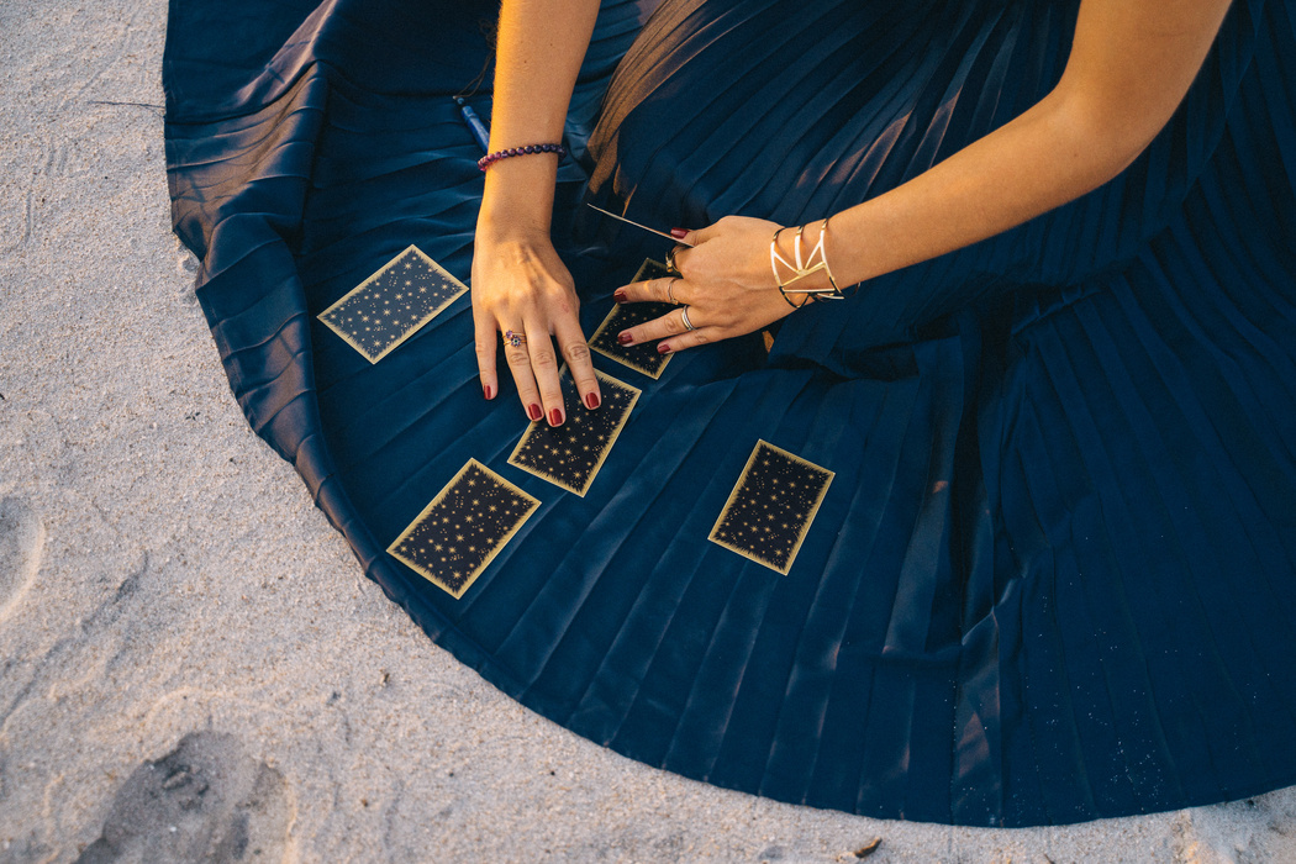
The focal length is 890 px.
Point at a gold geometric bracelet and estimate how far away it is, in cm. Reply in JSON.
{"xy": [804, 268], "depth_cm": 66.1}
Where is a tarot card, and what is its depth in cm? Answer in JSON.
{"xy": [393, 304], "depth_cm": 76.0}
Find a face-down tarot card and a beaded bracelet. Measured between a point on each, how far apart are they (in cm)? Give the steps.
Face-down tarot card: at (463, 527), depth ≈ 69.2 cm
Beaded bracelet: at (520, 152), depth ≈ 73.2 cm
Gap in the image plane ≈ 30.8 cm
Depth gap = 73.2 - 69.2 = 4.0 cm
Straight-line distance = √(gap in the image plane² + depth gap²) = √(30.8² + 4.0²) = 31.1 cm
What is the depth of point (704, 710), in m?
0.658
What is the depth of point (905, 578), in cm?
68.8
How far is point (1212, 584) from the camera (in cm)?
67.3
